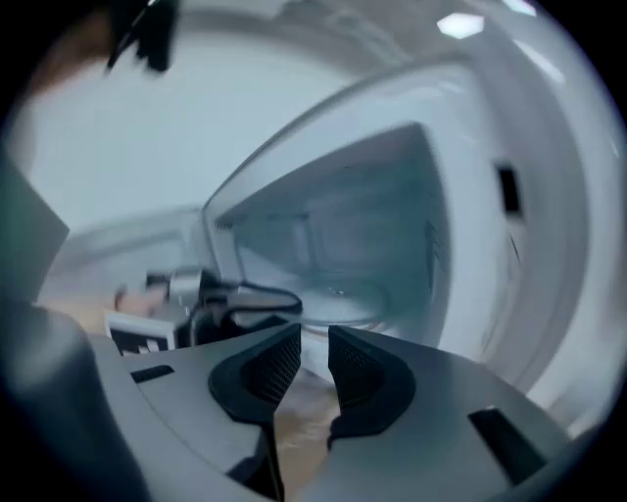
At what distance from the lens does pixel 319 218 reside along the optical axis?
38.2 cm

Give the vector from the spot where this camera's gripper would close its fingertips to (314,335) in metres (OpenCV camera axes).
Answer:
(0.007, 0.051, 0.072)

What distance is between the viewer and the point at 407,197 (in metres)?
0.243

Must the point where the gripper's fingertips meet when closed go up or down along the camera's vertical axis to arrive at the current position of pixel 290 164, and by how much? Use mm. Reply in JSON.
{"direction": "up", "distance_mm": 115}

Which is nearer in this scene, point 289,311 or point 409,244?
point 289,311

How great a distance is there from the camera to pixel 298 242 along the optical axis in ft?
1.273

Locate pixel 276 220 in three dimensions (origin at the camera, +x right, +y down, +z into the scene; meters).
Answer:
(-0.086, -0.079, 0.321)

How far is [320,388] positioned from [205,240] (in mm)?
263

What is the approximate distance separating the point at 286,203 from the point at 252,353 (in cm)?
26.0

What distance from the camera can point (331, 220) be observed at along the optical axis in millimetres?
366

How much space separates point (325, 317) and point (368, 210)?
9.18 inches

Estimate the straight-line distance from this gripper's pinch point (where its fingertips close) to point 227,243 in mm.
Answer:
200

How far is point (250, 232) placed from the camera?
270 mm

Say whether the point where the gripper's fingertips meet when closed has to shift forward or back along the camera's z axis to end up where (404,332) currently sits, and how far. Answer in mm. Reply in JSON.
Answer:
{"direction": "forward", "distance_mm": 47}

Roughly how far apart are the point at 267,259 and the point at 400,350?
0.982 feet

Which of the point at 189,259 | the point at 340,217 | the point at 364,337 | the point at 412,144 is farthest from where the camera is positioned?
the point at 340,217

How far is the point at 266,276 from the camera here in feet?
1.034

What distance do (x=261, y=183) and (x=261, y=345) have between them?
0.117 m

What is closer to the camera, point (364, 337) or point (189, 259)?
point (364, 337)

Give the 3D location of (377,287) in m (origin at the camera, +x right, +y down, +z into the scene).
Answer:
(0.125, 0.065, 0.280)

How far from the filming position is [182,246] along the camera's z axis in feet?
0.597

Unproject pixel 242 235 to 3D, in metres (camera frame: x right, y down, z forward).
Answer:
(-0.133, -0.036, 0.255)

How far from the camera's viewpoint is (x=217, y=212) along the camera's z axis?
181mm

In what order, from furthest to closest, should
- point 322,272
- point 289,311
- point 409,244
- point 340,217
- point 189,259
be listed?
point 322,272 → point 340,217 → point 409,244 → point 189,259 → point 289,311

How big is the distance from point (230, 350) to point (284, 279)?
286mm

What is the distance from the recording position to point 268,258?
1.053 ft
